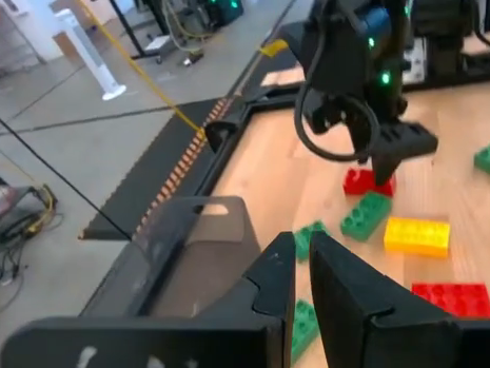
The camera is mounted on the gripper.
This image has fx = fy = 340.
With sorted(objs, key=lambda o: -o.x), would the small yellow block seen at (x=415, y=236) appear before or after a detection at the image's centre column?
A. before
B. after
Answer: A
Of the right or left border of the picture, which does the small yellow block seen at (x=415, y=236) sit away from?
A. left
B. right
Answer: A
